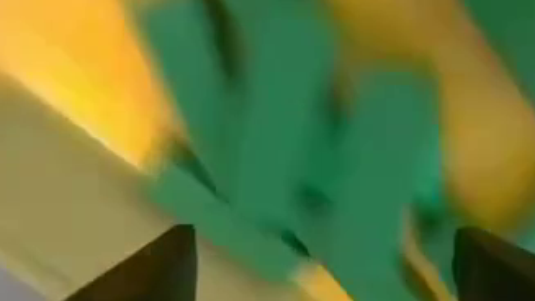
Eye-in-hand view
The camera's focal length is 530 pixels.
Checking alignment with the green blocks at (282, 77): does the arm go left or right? left
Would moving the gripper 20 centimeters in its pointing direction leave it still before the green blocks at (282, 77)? no
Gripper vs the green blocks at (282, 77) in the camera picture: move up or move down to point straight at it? Head up to aim at the green blocks at (282, 77).
